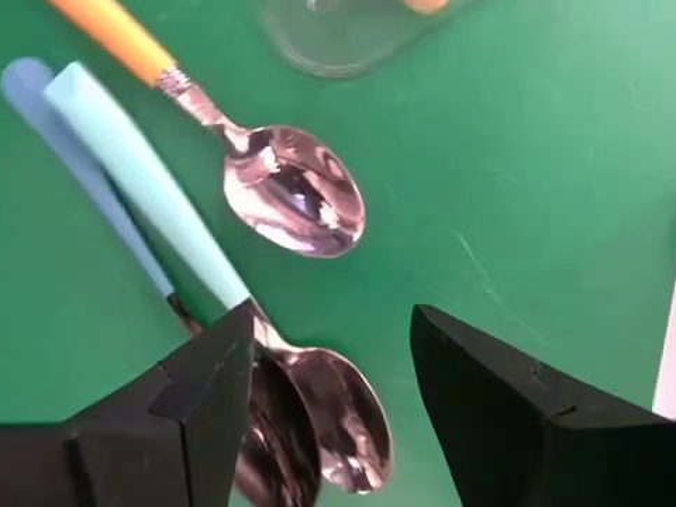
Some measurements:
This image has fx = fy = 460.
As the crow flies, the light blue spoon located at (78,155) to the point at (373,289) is 12.9 centimetres.
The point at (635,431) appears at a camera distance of 5.1 centimetres.
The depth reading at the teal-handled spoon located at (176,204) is 17.0 centimetres.
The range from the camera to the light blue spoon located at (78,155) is 17.3 centimetres.
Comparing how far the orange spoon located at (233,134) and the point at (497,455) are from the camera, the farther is the orange spoon located at (233,134).
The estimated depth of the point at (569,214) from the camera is 19.3 centimetres.
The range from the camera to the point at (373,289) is 18.7 centimetres.
